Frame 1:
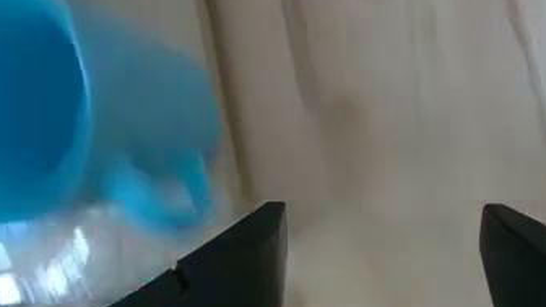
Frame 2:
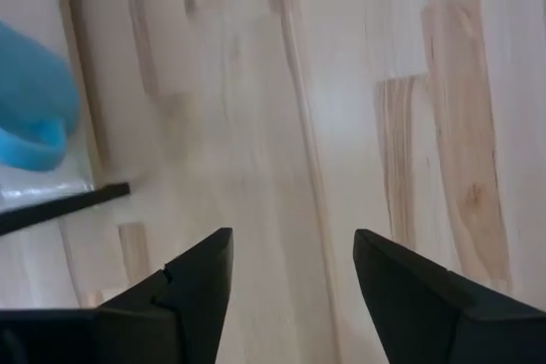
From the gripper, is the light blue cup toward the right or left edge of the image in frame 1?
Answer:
Left.
